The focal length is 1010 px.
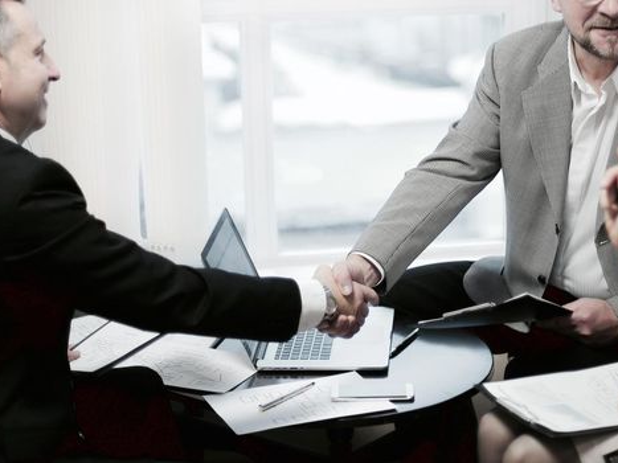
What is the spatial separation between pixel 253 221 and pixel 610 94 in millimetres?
1618

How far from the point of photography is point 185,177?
131 inches

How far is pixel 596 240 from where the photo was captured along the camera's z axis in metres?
2.29

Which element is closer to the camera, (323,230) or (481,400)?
(481,400)

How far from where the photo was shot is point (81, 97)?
329 centimetres

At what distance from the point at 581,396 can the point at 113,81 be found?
198 centimetres

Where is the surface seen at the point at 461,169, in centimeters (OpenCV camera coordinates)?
(38, -15, 250)

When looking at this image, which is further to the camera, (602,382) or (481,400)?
(481,400)

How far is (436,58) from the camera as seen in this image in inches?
143

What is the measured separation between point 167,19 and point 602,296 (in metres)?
1.65

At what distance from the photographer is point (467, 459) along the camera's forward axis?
2.26 metres

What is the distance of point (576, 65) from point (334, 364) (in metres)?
0.93

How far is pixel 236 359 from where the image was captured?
216cm

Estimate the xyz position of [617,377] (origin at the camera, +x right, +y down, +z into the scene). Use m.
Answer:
(0.60, 0.29, 1.94)

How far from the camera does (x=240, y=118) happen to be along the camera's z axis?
3.59 m

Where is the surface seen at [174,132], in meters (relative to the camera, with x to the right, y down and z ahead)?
(-0.44, -0.32, 3.28)

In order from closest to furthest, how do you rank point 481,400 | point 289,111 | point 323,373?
point 323,373 → point 481,400 → point 289,111

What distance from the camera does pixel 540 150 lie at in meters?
2.36

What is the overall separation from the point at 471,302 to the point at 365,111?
1296 millimetres

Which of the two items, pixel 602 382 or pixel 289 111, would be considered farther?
pixel 289 111

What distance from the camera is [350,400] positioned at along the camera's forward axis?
1896 mm

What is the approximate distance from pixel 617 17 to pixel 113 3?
167 centimetres

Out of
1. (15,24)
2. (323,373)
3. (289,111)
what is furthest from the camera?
(289,111)
